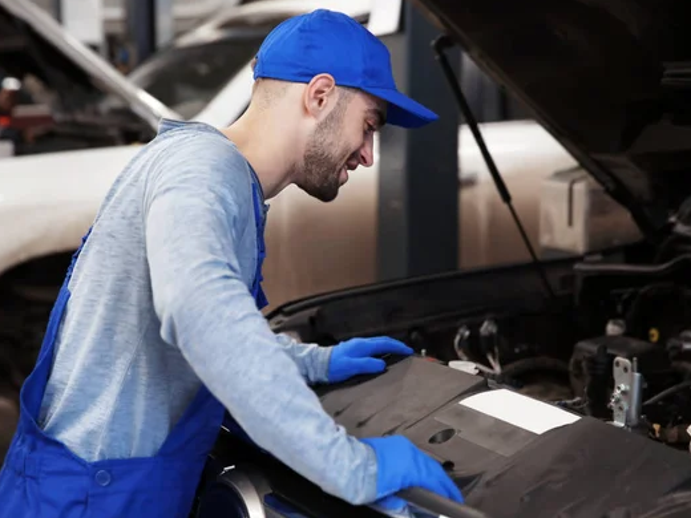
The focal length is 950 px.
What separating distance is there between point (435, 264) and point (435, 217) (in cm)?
18

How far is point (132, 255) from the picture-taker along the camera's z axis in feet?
4.55

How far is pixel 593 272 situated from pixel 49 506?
159 centimetres

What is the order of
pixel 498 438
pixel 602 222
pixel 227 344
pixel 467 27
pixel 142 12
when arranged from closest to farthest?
pixel 227 344 → pixel 498 438 → pixel 467 27 → pixel 602 222 → pixel 142 12

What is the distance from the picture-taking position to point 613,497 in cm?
122

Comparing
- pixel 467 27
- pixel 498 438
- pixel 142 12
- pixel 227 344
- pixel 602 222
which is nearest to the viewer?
pixel 227 344

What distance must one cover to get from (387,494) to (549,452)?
26 cm

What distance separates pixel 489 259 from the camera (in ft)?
12.7

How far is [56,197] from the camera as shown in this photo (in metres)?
3.21

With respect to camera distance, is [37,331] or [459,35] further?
[37,331]

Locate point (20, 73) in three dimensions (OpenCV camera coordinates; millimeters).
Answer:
(-1593, -909, 4662)

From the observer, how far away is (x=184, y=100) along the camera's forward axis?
4.09 m

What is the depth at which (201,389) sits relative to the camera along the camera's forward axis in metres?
1.45

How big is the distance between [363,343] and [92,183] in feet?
6.16

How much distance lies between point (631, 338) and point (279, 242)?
1.51 m

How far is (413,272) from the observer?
348 centimetres

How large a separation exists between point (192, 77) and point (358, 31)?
9.67 feet

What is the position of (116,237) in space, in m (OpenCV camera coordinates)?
(-0.34, -0.03, 1.40)

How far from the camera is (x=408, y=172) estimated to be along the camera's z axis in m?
3.39

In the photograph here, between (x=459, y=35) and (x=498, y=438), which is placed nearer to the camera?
(x=498, y=438)

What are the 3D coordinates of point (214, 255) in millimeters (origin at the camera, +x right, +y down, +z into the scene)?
(-164, -4, 1191)

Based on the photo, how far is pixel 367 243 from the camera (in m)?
3.57
